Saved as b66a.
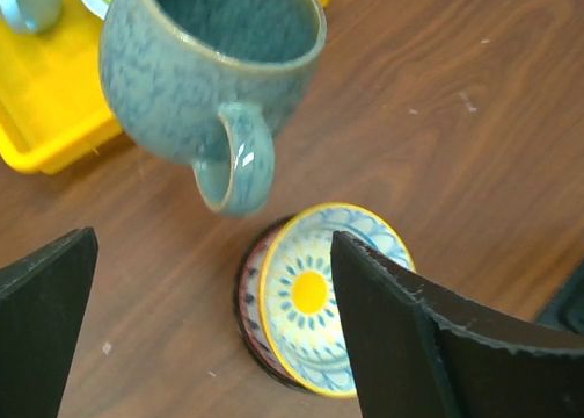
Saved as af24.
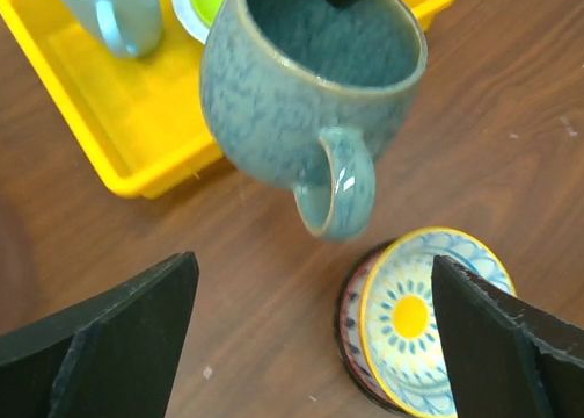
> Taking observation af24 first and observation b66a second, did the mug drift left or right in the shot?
left
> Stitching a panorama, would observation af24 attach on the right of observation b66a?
no
